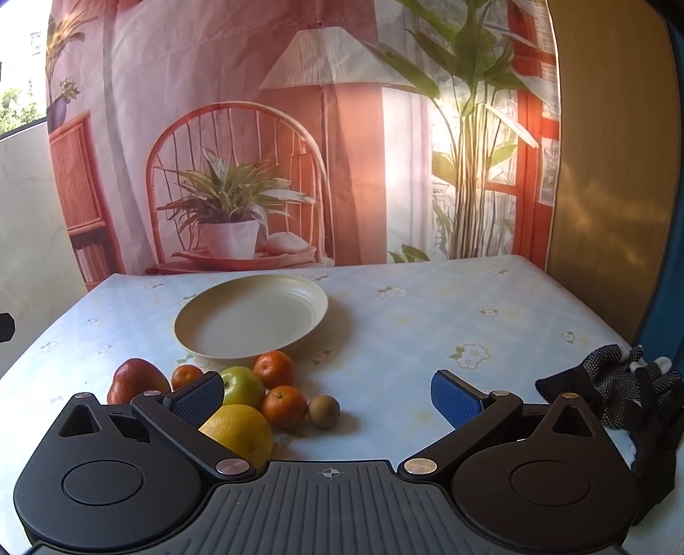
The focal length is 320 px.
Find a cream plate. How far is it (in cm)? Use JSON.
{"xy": [250, 320], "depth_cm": 40.2}
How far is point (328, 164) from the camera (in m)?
0.561
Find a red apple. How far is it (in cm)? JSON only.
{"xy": [136, 380], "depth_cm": 22.9}
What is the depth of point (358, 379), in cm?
30.4
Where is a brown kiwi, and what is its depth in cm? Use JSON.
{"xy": [324, 411], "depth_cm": 24.5}
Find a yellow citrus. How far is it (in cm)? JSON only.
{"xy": [240, 433], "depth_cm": 19.9}
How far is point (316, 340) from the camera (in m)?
0.362
